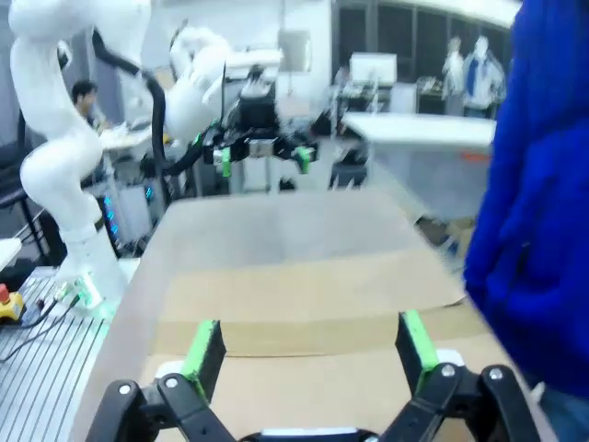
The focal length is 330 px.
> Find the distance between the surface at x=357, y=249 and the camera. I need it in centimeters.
64.1 centimeters.
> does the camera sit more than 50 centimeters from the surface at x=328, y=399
No.
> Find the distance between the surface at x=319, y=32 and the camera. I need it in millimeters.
5298 millimeters.
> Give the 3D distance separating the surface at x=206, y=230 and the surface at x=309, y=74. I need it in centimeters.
570.7 centimeters.
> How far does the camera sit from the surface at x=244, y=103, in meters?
0.452 meters.
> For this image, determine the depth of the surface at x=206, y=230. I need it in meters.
0.726 meters.
